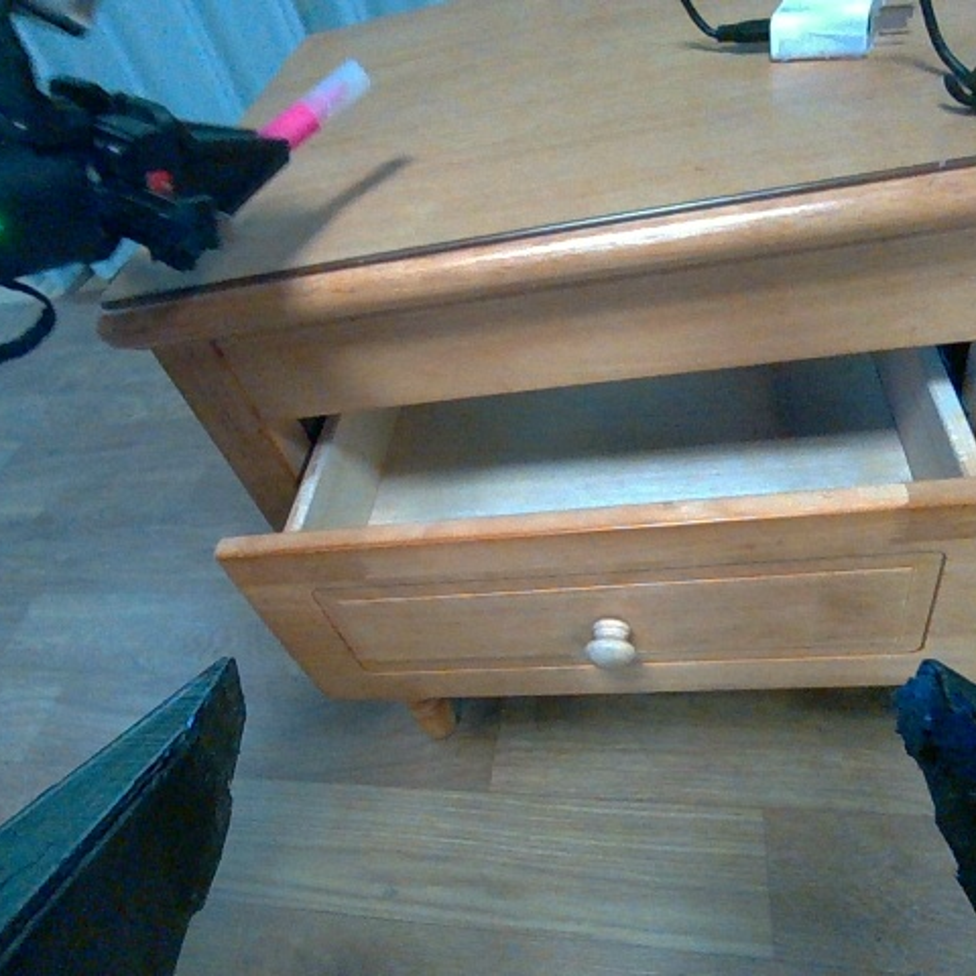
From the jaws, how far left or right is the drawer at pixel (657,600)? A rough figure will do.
7 cm to the right.
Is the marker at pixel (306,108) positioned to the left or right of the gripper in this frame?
Left.
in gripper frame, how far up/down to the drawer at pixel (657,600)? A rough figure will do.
16 cm down.
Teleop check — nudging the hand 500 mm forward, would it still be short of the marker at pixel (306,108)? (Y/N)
N.
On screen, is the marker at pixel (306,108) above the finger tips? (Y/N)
Y.
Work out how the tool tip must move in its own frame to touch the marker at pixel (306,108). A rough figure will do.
9 cm to the left / 4 cm up / 32 cm forward.
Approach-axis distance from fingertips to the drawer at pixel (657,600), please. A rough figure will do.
22 cm.
